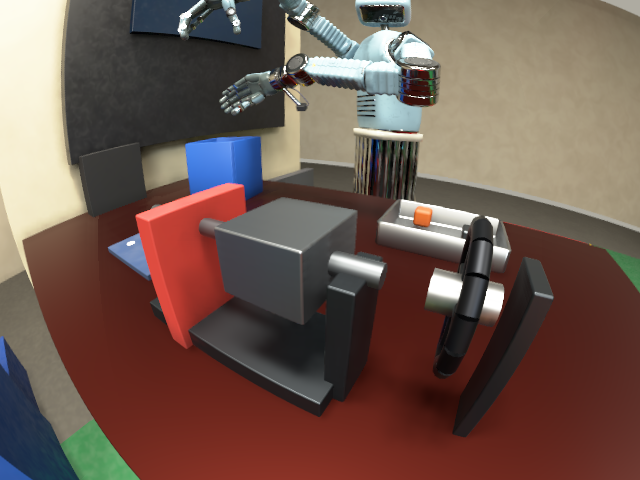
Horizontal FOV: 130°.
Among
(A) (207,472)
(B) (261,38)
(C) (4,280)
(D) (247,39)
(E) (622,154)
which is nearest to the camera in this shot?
(A) (207,472)

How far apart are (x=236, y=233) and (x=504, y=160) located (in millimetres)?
6262

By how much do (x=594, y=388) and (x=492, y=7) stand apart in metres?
6.780

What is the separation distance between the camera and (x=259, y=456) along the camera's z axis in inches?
7.10

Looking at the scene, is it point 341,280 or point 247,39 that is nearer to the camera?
point 341,280

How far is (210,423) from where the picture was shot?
204 millimetres

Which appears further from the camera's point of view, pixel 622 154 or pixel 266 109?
pixel 622 154

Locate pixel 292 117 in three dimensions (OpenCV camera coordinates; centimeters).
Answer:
(-17.7, -79.0, 170.1)

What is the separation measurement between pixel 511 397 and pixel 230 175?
753 millimetres

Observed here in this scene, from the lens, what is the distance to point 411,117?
84.9 centimetres

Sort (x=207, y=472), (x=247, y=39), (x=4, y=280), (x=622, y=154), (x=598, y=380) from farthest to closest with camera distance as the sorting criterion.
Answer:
1. (x=622, y=154)
2. (x=4, y=280)
3. (x=247, y=39)
4. (x=598, y=380)
5. (x=207, y=472)

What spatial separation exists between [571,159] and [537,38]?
2.583 metres

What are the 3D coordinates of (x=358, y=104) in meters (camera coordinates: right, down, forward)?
(0.143, -0.504, 0.962)

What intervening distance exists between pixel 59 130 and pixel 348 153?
6.391 m

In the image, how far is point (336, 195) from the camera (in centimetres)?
85.6

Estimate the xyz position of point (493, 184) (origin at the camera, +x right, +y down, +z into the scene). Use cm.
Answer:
(367.5, -117.6, 513.1)

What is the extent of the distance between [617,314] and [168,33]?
1.484 metres

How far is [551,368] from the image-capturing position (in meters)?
0.235

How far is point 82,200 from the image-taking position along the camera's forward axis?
2.392 feet

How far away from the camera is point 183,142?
1.066 m

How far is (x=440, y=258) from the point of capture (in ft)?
1.591

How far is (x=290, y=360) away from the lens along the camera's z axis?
254mm

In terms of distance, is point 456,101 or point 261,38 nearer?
point 261,38
